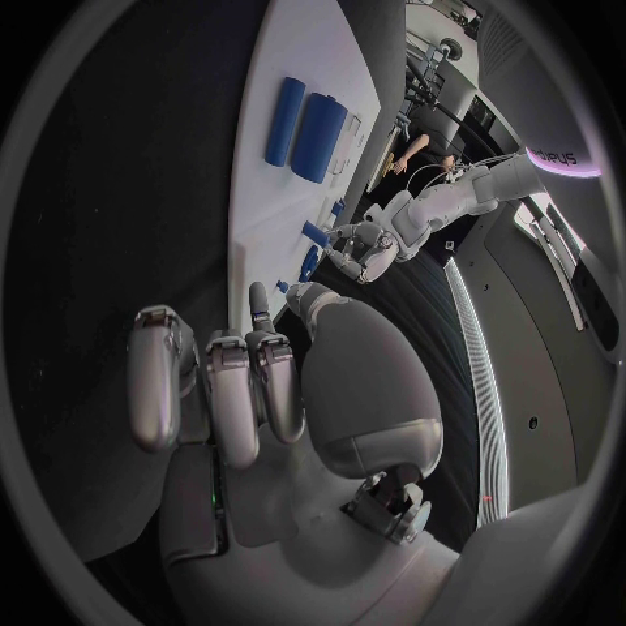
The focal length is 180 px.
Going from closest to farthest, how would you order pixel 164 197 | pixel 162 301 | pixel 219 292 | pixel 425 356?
pixel 164 197, pixel 162 301, pixel 219 292, pixel 425 356

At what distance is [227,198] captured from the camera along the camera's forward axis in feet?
0.331

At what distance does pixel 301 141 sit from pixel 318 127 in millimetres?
17

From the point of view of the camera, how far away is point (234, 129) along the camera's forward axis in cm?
7.3

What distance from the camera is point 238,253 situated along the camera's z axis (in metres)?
0.132

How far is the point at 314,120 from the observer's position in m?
0.104

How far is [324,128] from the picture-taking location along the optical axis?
0.106m

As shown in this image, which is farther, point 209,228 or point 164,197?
point 209,228

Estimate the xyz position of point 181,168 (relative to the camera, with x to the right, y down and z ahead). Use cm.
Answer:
(-6.1, -5.6, 6.1)

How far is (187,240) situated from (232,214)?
1.38 inches

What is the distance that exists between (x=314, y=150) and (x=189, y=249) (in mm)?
110

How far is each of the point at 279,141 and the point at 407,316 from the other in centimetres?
150.0

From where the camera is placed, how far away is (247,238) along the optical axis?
0.136 metres

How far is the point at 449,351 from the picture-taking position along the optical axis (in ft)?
4.678

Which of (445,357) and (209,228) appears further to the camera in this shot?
(445,357)

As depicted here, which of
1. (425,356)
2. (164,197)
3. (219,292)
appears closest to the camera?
(164,197)

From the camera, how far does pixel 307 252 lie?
1.170 feet

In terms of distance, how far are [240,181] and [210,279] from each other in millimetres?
66

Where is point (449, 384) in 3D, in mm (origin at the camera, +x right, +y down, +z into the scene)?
(1220, 497, 1181)

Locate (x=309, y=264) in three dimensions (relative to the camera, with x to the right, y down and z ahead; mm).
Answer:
(3, -85, 379)

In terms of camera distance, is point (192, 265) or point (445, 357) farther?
point (445, 357)

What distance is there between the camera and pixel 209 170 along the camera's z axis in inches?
2.99

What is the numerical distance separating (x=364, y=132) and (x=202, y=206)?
12.92 inches
